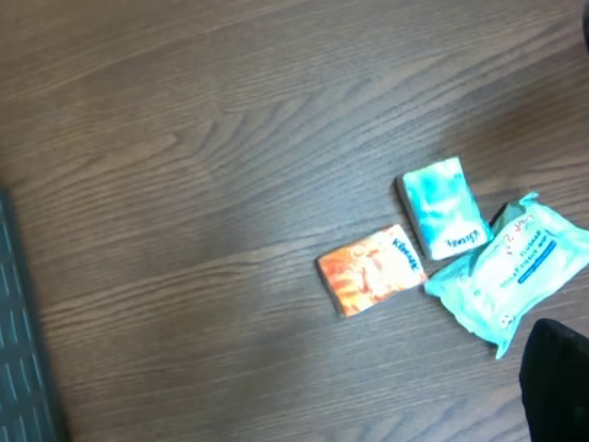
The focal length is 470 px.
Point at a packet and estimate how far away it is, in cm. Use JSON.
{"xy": [506, 275], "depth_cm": 36.7}
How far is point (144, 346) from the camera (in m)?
0.413
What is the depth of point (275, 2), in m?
0.454
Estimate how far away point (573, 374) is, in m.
0.073
